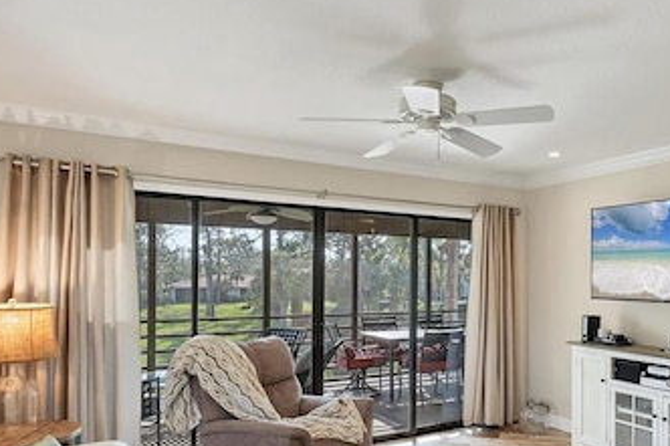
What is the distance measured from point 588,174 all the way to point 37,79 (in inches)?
153

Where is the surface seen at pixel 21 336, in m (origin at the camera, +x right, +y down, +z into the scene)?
(-1.51, 0.59, 3.06)

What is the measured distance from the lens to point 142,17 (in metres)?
2.36

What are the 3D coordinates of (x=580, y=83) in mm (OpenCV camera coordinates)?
(1272, -720, 2598)

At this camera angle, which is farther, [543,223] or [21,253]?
[543,223]

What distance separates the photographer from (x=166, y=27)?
95.8 inches

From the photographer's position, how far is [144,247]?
406cm

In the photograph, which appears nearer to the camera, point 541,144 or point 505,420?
point 541,144

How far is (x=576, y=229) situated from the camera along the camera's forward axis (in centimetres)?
449

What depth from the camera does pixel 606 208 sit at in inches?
153

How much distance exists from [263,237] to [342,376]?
4.35 feet

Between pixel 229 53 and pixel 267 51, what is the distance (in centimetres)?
18

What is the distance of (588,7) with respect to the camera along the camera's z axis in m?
1.89

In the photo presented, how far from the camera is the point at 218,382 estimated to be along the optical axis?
3225 mm

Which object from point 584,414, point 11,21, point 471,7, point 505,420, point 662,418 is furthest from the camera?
point 505,420

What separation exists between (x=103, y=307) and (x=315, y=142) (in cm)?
178

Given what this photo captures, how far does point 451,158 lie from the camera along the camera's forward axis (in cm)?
445

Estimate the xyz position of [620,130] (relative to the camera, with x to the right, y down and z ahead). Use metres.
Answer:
(1.93, -0.63, 3.32)

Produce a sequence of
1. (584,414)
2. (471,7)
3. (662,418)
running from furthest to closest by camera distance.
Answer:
(584,414) > (662,418) > (471,7)

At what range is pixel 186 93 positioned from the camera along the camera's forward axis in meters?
3.24

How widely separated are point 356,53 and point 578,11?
0.98 meters

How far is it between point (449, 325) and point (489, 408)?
863mm

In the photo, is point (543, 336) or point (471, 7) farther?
point (543, 336)
